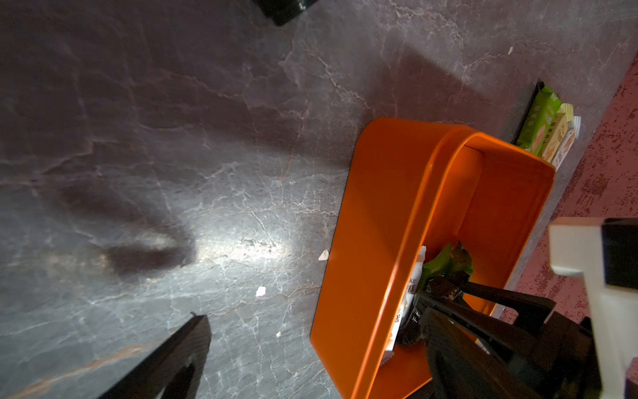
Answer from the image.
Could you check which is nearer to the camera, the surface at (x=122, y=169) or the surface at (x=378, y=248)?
The surface at (x=122, y=169) is closer to the camera.
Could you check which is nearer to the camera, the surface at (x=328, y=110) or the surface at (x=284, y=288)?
The surface at (x=328, y=110) is closer to the camera.
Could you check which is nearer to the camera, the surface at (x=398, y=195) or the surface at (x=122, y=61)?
The surface at (x=122, y=61) is closer to the camera.
